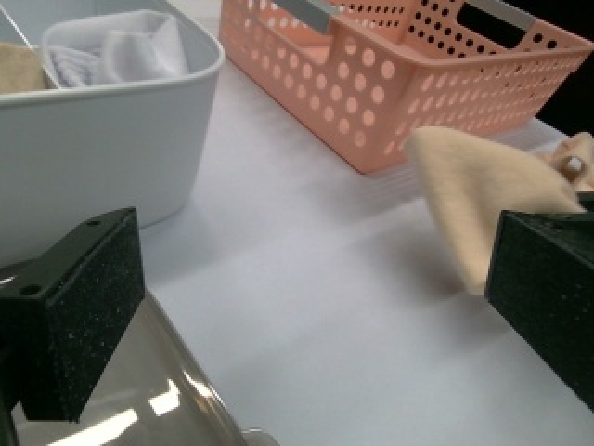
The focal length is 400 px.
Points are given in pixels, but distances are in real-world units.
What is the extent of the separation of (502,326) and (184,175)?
174 millimetres

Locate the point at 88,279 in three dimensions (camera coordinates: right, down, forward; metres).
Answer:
(-0.037, 0.010, 0.070)

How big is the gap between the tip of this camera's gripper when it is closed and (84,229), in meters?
0.058

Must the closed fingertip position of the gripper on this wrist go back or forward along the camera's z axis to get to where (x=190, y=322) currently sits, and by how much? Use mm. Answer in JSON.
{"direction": "forward", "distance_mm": 47}

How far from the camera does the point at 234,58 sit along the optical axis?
1.123 feet

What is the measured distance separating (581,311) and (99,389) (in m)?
0.134

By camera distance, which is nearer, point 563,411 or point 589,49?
point 563,411

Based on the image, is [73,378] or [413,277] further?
[413,277]

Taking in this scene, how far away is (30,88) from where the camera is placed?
15.2cm

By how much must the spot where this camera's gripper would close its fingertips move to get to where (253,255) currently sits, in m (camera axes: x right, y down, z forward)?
(-0.025, 0.008, 0.083)

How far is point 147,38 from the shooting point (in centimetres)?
16.9

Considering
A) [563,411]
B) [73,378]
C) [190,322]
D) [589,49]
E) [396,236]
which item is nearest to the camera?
[73,378]

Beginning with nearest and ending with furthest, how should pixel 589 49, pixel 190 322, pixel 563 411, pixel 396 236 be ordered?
pixel 190 322 < pixel 563 411 < pixel 396 236 < pixel 589 49

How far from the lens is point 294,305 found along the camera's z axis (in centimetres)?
18.2

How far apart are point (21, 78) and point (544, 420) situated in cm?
25.6

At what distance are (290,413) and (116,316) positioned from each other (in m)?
0.090

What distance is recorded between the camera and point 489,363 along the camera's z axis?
7.49 inches

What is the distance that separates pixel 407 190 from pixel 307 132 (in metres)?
0.082

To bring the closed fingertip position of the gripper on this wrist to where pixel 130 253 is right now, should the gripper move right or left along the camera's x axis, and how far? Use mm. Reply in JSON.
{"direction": "left", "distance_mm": 40}

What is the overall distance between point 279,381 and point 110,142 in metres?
0.108

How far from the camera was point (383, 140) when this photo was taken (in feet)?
0.832

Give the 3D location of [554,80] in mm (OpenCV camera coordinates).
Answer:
(232, -129, 376)

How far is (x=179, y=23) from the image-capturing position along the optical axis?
0.608 feet

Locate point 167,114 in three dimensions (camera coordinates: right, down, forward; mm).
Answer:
(-47, -40, 145)

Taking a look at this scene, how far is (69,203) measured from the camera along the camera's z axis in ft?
0.474

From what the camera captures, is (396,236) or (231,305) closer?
(231,305)

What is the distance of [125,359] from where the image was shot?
0.453 ft
